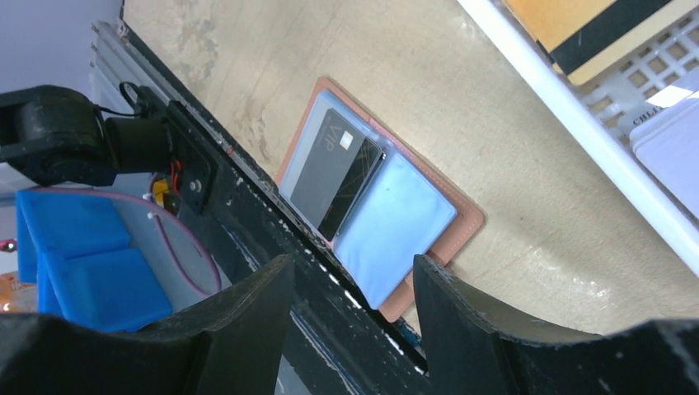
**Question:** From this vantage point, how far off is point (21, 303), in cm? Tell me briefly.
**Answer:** From the lens, point (21, 303) is about 62.7 centimeters away.

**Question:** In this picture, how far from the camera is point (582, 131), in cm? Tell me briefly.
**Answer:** In camera coordinates, point (582, 131) has a depth of 13.5 centimeters.

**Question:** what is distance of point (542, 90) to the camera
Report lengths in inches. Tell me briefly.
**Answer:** In this image, the depth of point (542, 90) is roughly 5.6 inches.

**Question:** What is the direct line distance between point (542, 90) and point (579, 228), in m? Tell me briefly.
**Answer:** In the real scene, point (542, 90) and point (579, 228) are separated by 0.076 meters, point to point.

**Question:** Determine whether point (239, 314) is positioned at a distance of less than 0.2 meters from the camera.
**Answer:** Yep.

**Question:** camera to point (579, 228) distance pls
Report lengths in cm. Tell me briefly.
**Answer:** The camera is separated from point (579, 228) by 17.6 centimeters.

